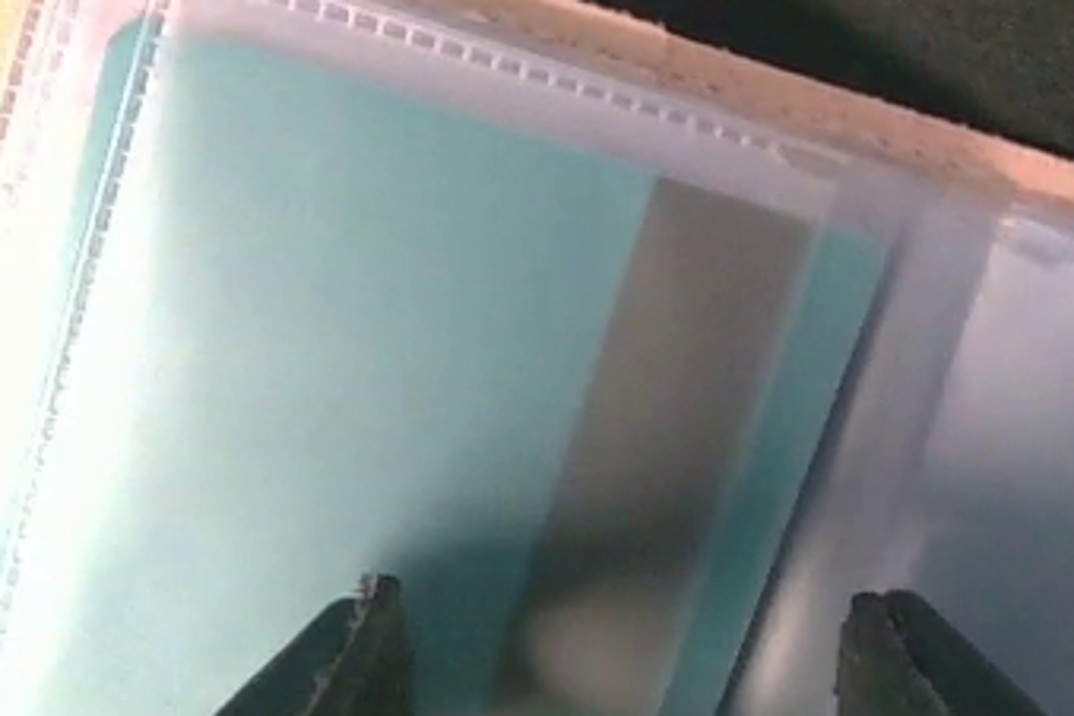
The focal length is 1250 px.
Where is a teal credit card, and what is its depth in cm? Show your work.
Pixel: (388, 334)
Edge pixels: (30, 481), (741, 640)
Apparent size = √((741 − 30)² + (640 − 481)²) = 729 px
Physical size ≈ 5.5 cm
Depth = focal length × physical size ÷ apparent size = 1250 × 5.5 ÷ 729 = 9.4 cm
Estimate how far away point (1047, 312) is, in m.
0.086
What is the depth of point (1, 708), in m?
0.094
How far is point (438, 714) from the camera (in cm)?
9.4
